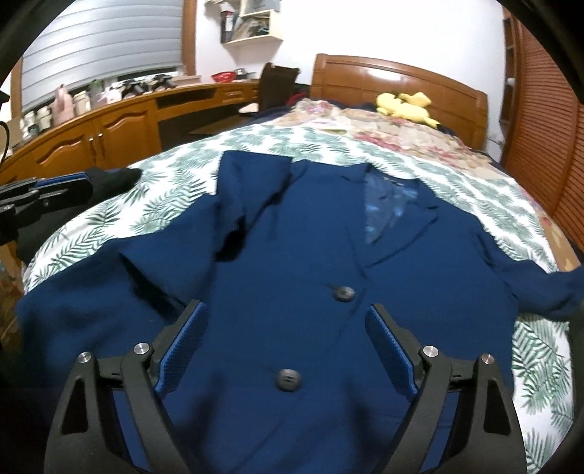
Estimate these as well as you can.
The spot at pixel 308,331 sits 7.0 inches from the camera.
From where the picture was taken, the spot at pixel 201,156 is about 22.5 inches away.
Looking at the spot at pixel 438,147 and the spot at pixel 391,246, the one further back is the spot at pixel 438,147.
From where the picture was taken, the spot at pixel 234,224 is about 9.9 inches away.
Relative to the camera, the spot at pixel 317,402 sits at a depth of 5.0 inches.
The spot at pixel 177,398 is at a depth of 4.7 inches.
